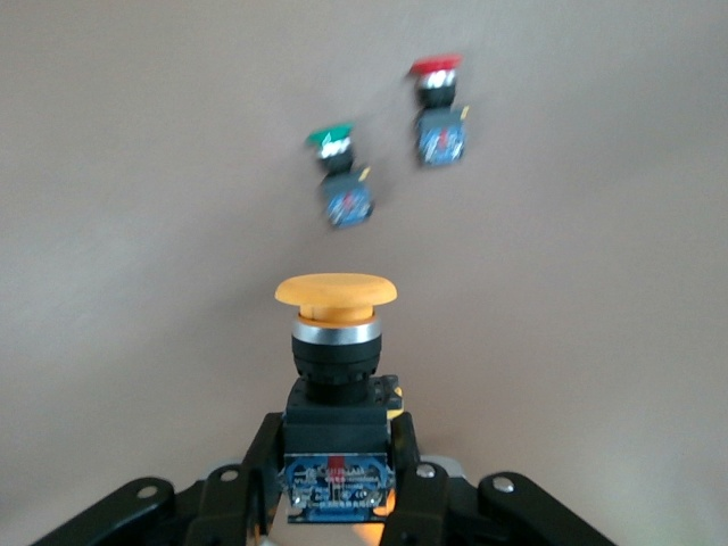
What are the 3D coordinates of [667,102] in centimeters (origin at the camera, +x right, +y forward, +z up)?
(25.1, 36.4, 14.4)

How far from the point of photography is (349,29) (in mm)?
347

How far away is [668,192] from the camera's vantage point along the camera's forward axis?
38.6 centimetres

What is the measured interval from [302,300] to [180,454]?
41.0 cm

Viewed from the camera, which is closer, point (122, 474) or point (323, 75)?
point (323, 75)

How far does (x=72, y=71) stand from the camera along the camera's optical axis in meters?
0.355

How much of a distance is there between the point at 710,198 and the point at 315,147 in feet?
1.152

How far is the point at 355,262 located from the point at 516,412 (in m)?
0.231

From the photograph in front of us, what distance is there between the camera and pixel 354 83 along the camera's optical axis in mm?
359

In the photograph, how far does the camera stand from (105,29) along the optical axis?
0.346 meters

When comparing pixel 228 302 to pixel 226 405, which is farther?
pixel 226 405

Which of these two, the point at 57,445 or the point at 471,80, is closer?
the point at 471,80

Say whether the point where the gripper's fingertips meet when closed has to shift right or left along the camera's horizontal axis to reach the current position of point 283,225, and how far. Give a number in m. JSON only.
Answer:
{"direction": "left", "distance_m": 0.063}

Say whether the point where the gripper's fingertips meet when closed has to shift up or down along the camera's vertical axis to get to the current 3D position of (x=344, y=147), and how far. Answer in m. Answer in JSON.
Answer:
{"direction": "up", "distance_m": 0.162}

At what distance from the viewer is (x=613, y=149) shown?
37.5 centimetres

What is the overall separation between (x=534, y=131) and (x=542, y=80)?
40mm

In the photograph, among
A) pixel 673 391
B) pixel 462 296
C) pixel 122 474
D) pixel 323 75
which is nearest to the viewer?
pixel 323 75

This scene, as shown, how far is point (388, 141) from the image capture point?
1.225 ft

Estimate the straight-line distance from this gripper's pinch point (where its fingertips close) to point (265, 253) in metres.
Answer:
0.264

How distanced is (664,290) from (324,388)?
1.312ft

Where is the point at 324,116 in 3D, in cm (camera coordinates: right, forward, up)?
(-3.5, 36.7, 13.2)

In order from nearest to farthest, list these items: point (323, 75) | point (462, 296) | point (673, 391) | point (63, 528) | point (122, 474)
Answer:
point (63, 528) < point (323, 75) < point (462, 296) < point (673, 391) < point (122, 474)

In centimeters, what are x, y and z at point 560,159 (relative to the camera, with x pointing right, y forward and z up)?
(16.7, 37.8, 9.9)

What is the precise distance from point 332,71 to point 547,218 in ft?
0.739

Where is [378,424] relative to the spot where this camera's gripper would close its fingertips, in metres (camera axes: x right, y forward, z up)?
(0.015, -0.020, 0.011)

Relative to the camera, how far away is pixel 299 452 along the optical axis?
14.3cm

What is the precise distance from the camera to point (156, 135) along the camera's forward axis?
1.216 ft
